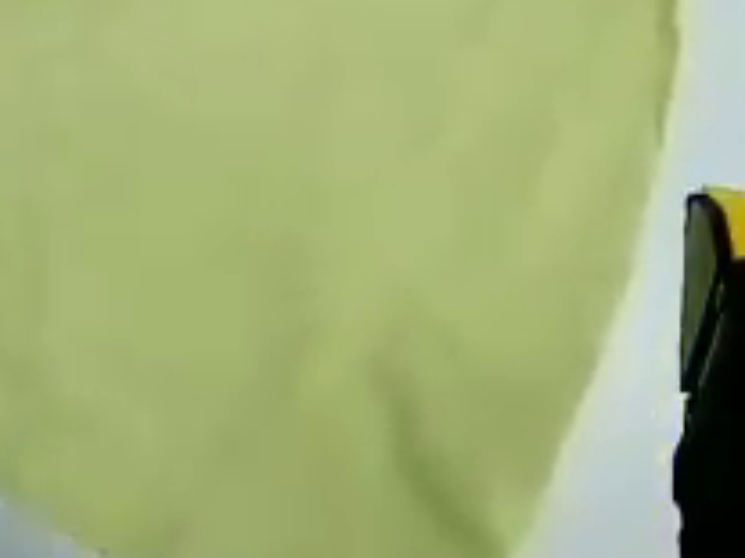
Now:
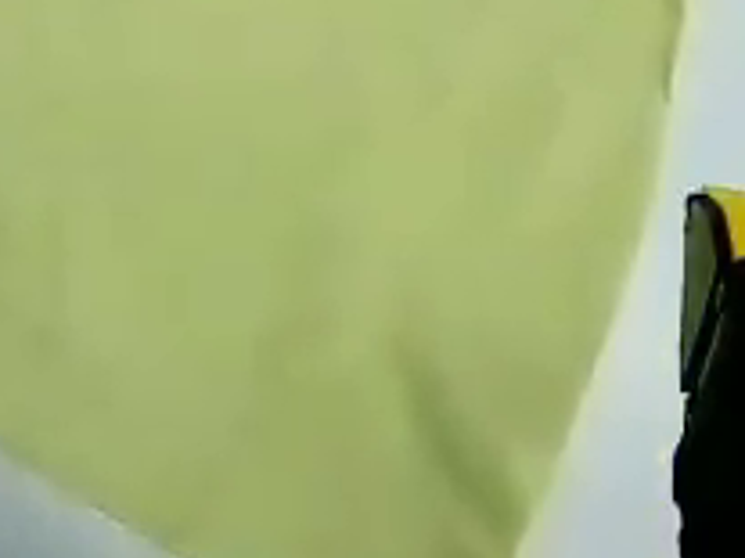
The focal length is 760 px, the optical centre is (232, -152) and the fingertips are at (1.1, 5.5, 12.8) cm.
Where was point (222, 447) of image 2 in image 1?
[202, 473]
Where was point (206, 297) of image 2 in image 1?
[189, 324]
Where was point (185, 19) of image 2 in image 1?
[177, 47]
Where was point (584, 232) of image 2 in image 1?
[573, 270]
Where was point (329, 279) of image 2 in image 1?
[313, 308]
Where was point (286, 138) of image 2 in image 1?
[274, 168]
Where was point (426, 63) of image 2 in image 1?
[418, 97]
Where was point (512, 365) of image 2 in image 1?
[497, 403]
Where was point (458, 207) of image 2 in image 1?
[446, 242]
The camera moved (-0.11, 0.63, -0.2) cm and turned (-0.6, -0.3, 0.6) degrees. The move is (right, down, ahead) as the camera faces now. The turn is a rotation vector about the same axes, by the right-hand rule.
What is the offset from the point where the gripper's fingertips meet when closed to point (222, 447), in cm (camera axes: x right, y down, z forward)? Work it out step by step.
Same point in image 1: (202, 473)
Lens distortion: too large to triangulate
Estimated depth ≈ 14.0 cm
Right of the camera ≈ -0.2 cm
Down from the camera ≈ 14.3 cm
From the fingertips = (right, down, depth) − fingertips = (-0.2, 14.3, 14.0) − (1.1, 5.5, 12.8) = (-1.3, 8.8, 1.2) cm
If I closed now, would that point be between the fingertips? no
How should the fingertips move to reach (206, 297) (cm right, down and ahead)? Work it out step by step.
Same point in image 1: (189, 324)
Lens distortion: too large to triangulate
Estimated depth ≈ 17.2 cm
Right of the camera ≈ -0.7 cm
Down from the camera ≈ 11.6 cm
From the fingertips = (right, down, depth) − fingertips = (-0.7, 11.6, 17.2) − (1.1, 5.5, 12.8) = (-1.8, 6.1, 4.4) cm
If I closed now, would that point be between the fingertips? no
